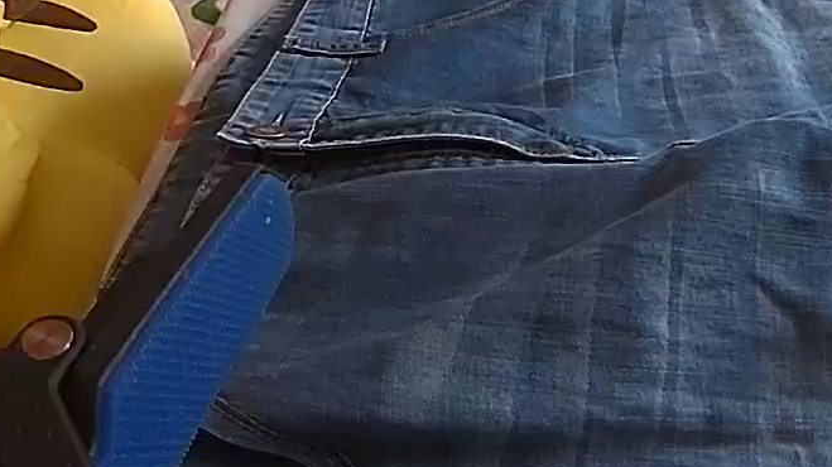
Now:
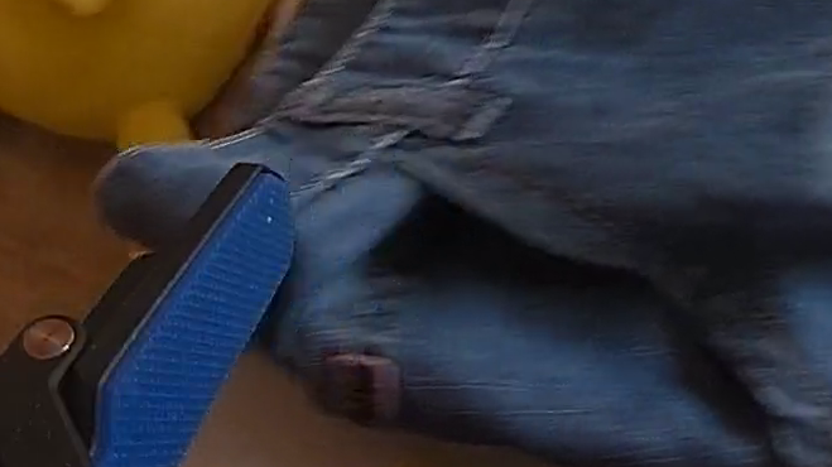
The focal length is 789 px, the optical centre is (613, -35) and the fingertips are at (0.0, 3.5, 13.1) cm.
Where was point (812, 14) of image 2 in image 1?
[429, 284]
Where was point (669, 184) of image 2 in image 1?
[290, 406]
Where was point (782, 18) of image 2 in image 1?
[407, 287]
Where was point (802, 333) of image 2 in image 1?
out of view
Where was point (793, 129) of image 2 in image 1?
[374, 373]
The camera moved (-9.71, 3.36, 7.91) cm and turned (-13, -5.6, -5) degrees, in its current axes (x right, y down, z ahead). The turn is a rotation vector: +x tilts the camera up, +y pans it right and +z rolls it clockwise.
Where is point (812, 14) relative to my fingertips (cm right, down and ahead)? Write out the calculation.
Match in image 1: (429, 284)
Lens distortion: too large to triangulate
Depth ≈ 19.9 cm
Right of the camera = (x − centre x) × depth ÷ focal length = (812 − 613) × 19.9 ÷ 789 = 5.0 cm
Down from the camera = (y − centre y) × depth ÷ focal length = (14 − (-35)) × 19.9 ÷ 789 = 1.2 cm
Offset = (right, down, depth) − fingertips = (5.0, 1.2, 19.9) − (0.0, 3.5, 13.1) = (5.0, -2.3, 6.8) cm
Between the fingers? no
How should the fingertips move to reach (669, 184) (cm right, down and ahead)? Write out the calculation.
Match in image 1: (290, 406)
Lens distortion: too large to triangulate
Depth ≈ 15.3 cm
Right of the camera ≈ 1.1 cm
Down from the camera ≈ 4.4 cm
Offset = (right, down, depth) − fingertips = (1.1, 4.4, 15.3) − (0.0, 3.5, 13.1) = (1.1, 0.9, 2.2) cm
Between the fingers? no
